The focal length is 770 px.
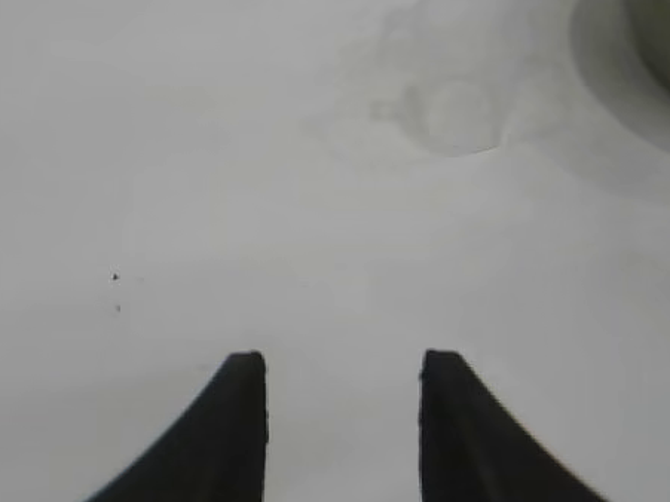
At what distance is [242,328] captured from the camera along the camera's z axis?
1.042 ft

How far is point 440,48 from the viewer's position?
0.40 meters

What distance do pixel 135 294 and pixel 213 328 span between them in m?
0.04

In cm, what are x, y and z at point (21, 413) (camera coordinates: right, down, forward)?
(-12.1, 6.3, 30.3)

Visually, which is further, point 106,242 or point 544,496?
point 106,242

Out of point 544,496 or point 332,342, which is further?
point 332,342

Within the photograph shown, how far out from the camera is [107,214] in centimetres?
35.4

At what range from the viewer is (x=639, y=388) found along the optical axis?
295 millimetres

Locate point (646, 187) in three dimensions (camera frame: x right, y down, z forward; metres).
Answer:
(0.141, -0.029, 0.347)

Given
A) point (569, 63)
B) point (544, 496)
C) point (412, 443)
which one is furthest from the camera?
point (569, 63)

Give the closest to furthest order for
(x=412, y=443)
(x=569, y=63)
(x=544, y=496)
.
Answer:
(x=544, y=496)
(x=412, y=443)
(x=569, y=63)

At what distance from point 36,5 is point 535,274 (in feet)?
1.04

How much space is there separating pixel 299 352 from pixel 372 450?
0.05 metres

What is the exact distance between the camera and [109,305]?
32.7cm

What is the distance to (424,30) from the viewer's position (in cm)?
41.1

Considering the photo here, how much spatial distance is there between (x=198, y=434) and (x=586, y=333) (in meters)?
0.25

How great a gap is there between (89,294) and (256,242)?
2.91 inches

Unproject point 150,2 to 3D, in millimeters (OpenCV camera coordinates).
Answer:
(-105, -141, 436)

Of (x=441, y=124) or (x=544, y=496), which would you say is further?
(x=441, y=124)

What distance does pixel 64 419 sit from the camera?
0.30m

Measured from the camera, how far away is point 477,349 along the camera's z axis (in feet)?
1.01

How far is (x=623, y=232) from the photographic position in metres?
0.33

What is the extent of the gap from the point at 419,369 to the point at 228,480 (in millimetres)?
220
